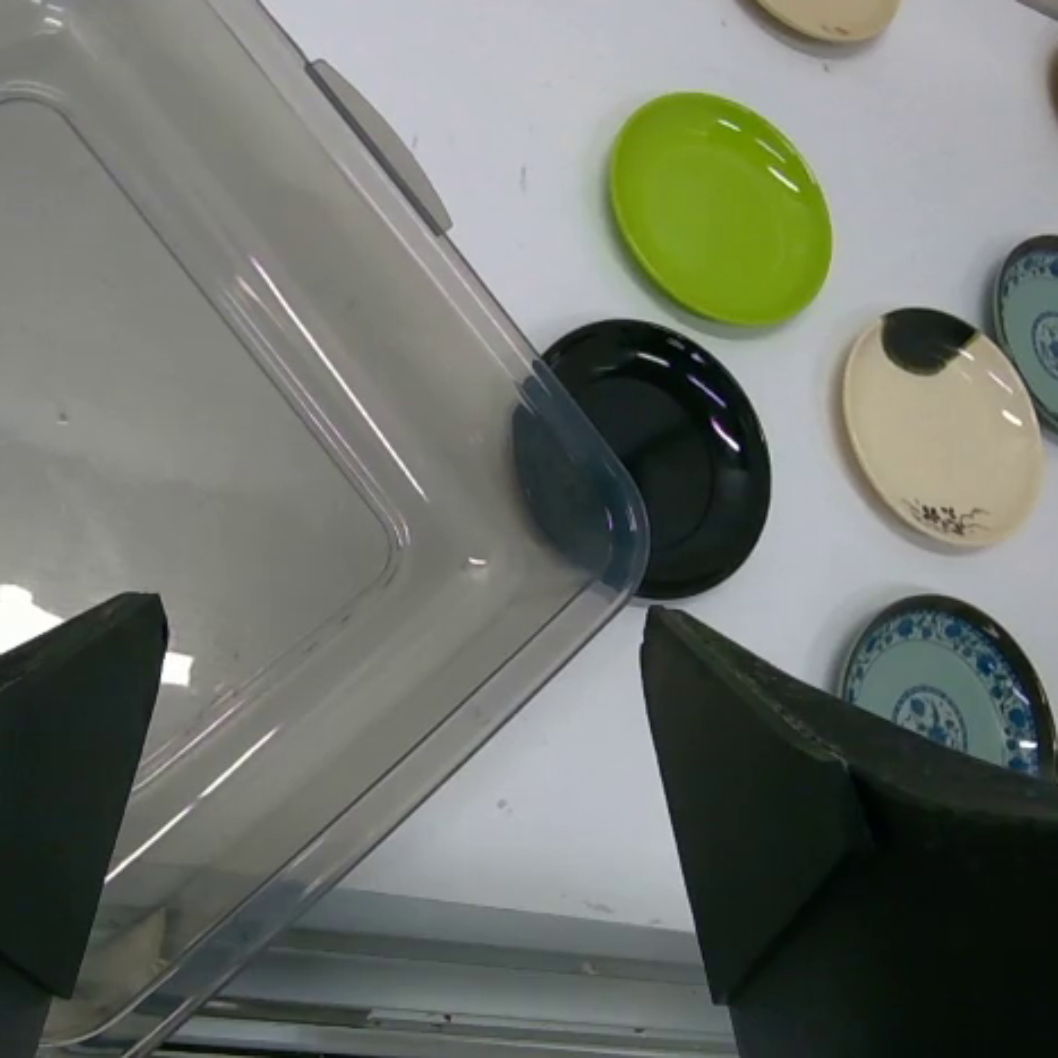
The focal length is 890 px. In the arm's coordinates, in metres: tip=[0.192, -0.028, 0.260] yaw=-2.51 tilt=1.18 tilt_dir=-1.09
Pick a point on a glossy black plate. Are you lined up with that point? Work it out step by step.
Glossy black plate: pixel (676, 417)
Going straight down, the gripper lands at: (230, 710)
Error right in the picture ≈ 0.228 m
Error up in the picture ≈ 0.161 m
Picture right, in the arm's axes = (cos(yaw), sin(yaw)) = (cos(-2.51), sin(-2.51)) = (-0.807, -0.590)
Picture up, in the arm's axes = (-sin(yaw), cos(yaw)) = (0.590, -0.807)
Move = error right × picture right + error up × picture up = 0.228 × (-0.807, -0.590) + 0.161 × (0.590, -0.807) = (-0.089, -0.264) m
Goal = tip + move = (0.192, -0.028) + (-0.089, -0.264) = (0.103, -0.292) m
Distance to move = √((-0.089)² + (-0.264)²) = 0.279 m
Lined up (within 0.02 m)? 0.279 ≥ 0.02, so no
